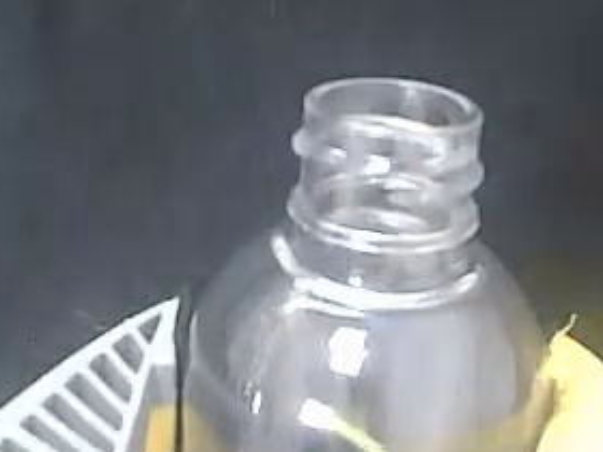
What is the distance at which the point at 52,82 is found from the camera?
0.206 m

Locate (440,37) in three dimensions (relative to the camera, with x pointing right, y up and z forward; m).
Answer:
(0.029, 0.040, 0.206)

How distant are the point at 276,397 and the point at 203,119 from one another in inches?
4.39

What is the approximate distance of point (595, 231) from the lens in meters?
0.205

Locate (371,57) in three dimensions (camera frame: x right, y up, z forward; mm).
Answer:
(15, 36, 206)

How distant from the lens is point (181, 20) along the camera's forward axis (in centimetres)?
20.6

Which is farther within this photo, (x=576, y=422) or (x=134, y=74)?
(x=134, y=74)

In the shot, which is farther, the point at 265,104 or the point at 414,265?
the point at 265,104

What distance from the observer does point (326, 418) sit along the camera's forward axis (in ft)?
0.331

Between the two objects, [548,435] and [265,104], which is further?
[265,104]

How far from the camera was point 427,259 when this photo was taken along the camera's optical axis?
0.337ft

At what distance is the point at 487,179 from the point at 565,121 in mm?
20

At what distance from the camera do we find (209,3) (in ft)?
0.675

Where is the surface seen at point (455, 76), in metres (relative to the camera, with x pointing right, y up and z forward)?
(0.032, 0.032, 0.206)

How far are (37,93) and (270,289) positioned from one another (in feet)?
0.381

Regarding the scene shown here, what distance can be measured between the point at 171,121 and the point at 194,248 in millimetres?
27

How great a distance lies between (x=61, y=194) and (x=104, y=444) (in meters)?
0.110

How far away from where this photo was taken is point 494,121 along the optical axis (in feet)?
0.674

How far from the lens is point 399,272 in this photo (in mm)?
103

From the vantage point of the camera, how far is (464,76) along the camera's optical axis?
0.674ft
